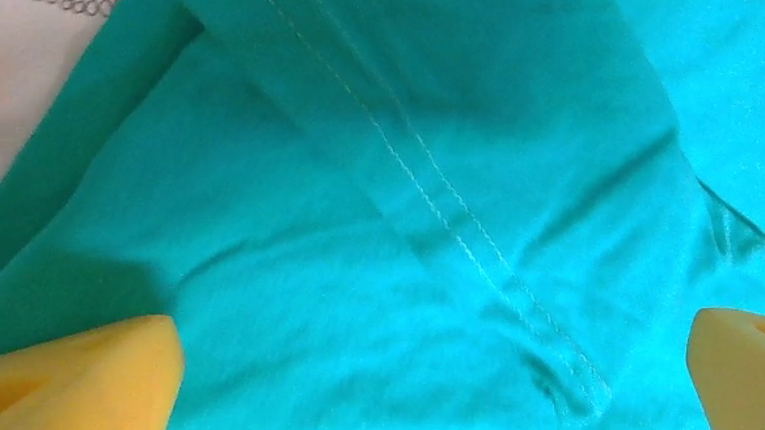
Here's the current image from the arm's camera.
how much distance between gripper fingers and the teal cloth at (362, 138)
It's 0.046m.
